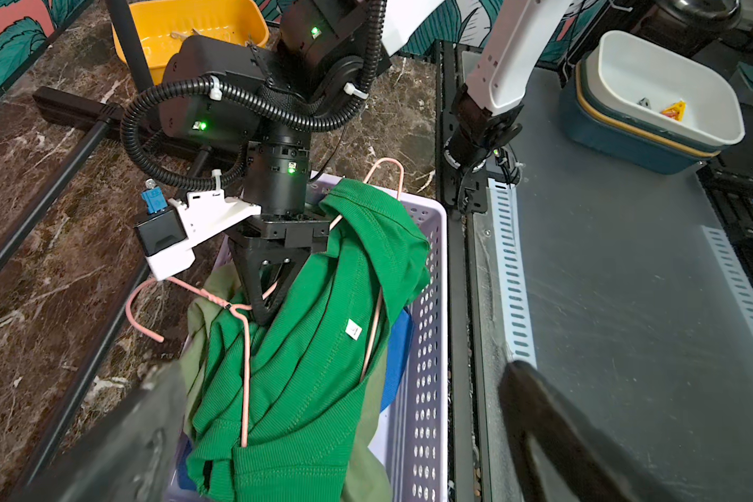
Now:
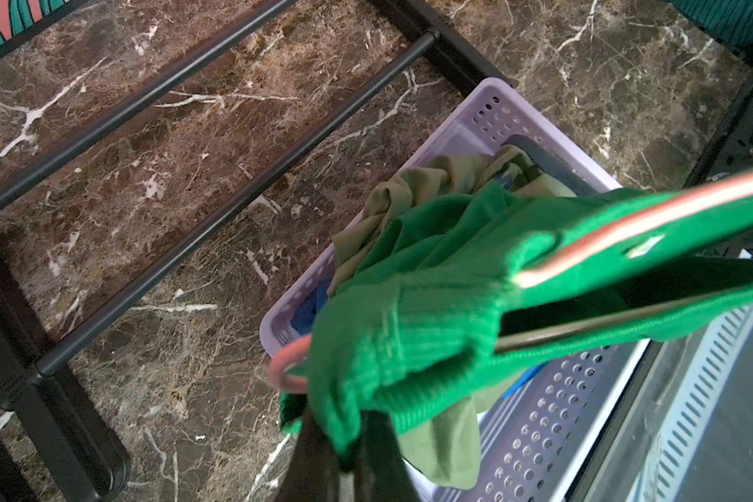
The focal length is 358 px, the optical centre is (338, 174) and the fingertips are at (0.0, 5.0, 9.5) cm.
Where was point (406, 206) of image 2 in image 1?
[218, 310]
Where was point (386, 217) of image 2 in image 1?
[208, 326]
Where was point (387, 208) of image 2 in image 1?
[204, 319]
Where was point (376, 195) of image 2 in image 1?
[194, 311]
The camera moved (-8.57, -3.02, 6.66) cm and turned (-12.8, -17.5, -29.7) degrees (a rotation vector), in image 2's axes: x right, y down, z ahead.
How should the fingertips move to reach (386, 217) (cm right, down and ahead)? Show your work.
Same point in image 1: (208, 326)
Lens distortion: small
Corrected for the turn = (208, 326) rotated by (12.8, 17.5, 29.7) degrees = (291, 187)
Disparity in x = 291 - 386 = -95 px
Pixels from centre = 291 - 338 = -47 px
Depth = (focal length · move right - pixels from centre · move ahead) / disparity = (358 · (-8.57) - (-47) · 6.66) / (-95) = (-3068.06 - (-313.02)) / (-95) = -2755.04 / (-95) = 29.0 cm
Right of the camera ≈ 3.9 cm
Down from the camera ≈ 3.2 cm
From the fingertips = (right, down, depth) - fingertips = (3.9, 3.2, 29.0) - (0.0, 5.0, 9.5) = (3.9, -1.8, 19.5) cm
Would closing now pinch that exact spot? no
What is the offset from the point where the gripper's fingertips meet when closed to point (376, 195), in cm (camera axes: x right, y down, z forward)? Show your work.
Same point in image 1: (194, 311)
Lens distortion: small
Corrected for the turn = (194, 311) rotated by (12.8, 17.5, 29.7) degrees = (286, 169)
Disparity in x = 286 - 376 = -90 px
Pixels from centre = 286 - 338 = -52 px
Depth = (focal length · move right - pixels from centre · move ahead) / disparity = (358 · (-8.57) - (-52) · 6.66) / (-90) = (-3068.06 - (-346.32)) / (-90) = -2721.74 / (-90) = 30.2 cm
Right of the camera = (x - centre x) · depth / focal length = (376 - 338) · 30.2 / 358 = 3.2 cm
Down from the camera = (y - centre y) · depth / focal length = (195 - 174) · 30.2 / 358 = 1.8 cm
From the fingertips = (right, down, depth) - fingertips = (3.2, 1.8, 30.2) - (0.0, 5.0, 9.5) = (3.2, -3.2, 20.7) cm
Would closing now pinch that exact spot? no
